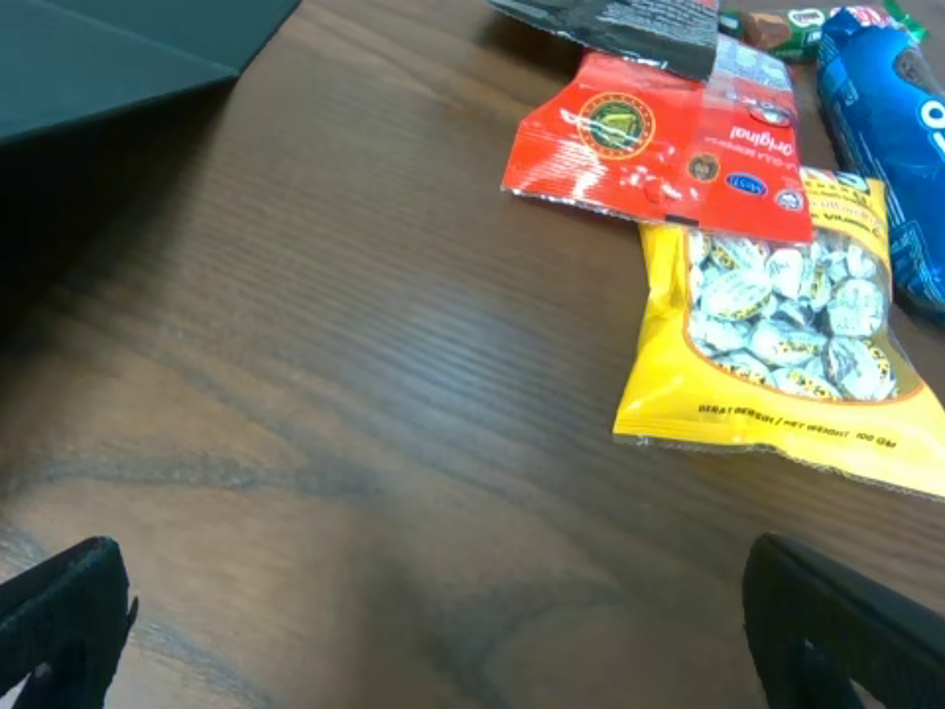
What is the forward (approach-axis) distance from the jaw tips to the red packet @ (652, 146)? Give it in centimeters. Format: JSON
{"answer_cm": 18}
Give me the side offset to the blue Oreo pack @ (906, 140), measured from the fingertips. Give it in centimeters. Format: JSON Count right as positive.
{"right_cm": 21}
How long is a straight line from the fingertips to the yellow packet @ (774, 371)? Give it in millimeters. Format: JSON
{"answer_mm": 153}
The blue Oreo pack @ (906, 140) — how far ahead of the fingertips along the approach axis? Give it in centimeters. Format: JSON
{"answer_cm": 22}
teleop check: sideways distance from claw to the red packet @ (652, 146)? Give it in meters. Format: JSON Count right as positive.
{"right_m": 0.08}
